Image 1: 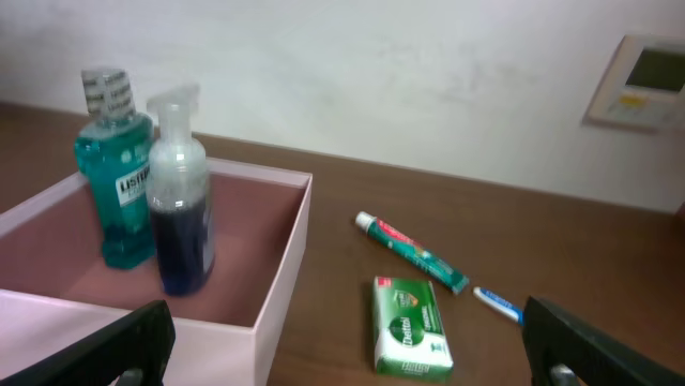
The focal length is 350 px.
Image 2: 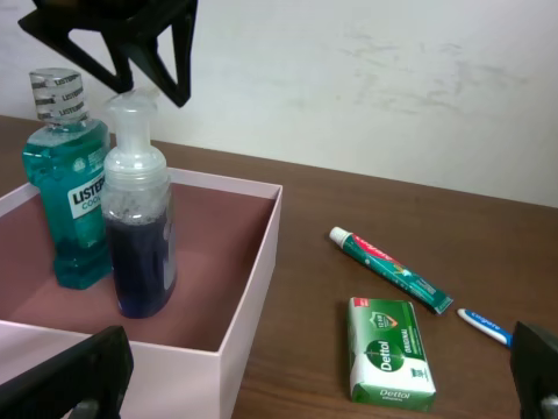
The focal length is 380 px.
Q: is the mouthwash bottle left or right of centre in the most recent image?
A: left
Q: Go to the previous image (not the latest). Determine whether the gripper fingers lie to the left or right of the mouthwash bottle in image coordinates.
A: right
